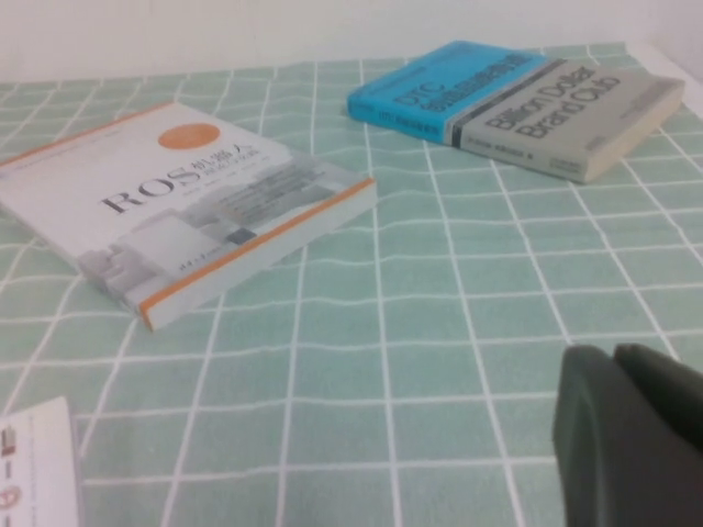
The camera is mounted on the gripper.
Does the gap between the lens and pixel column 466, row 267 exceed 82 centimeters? No
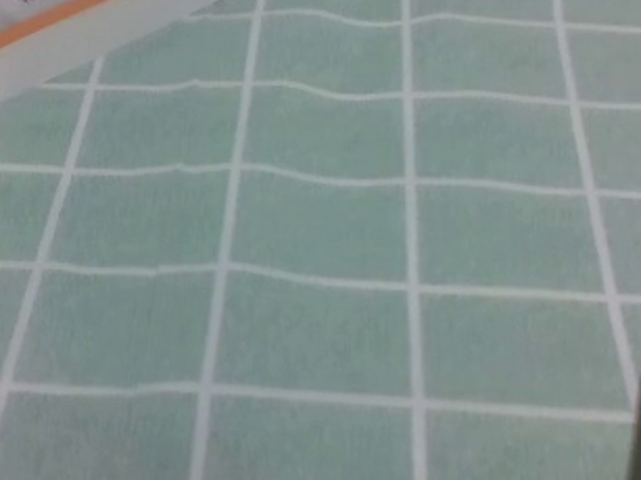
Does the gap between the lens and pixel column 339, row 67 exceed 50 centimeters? No
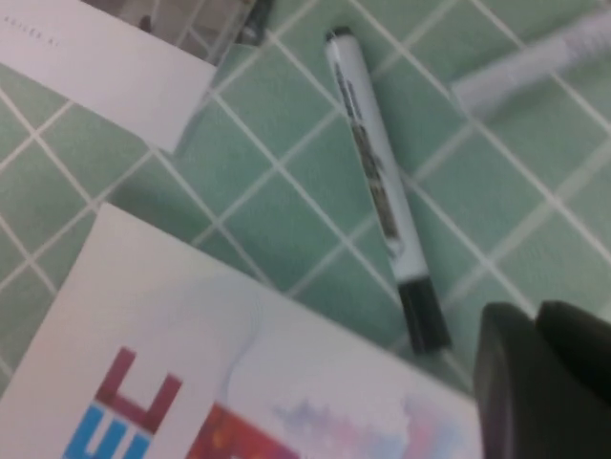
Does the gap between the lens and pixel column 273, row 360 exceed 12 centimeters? Yes
